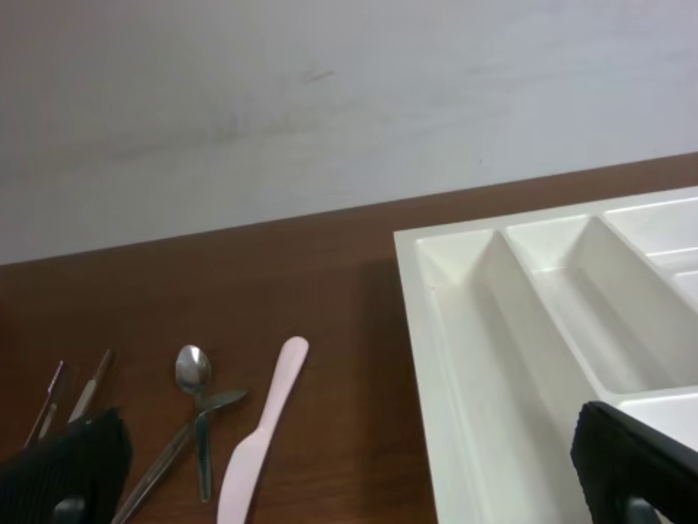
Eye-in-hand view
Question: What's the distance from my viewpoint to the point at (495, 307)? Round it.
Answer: Maybe 40 cm.

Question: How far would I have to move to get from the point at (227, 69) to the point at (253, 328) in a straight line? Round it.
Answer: That's roughly 31 cm.

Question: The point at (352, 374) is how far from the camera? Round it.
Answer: I'd say 36 cm.

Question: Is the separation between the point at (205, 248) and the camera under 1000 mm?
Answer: yes

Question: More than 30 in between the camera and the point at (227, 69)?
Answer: no

